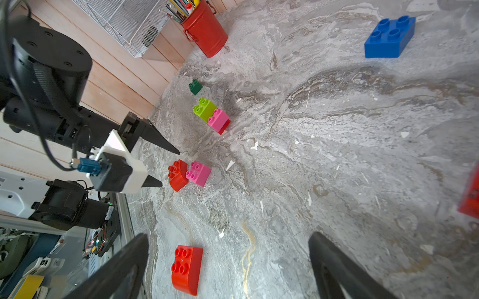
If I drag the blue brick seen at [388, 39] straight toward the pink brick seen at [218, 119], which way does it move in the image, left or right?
Left

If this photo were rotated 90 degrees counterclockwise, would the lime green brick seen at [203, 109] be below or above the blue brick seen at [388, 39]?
Below

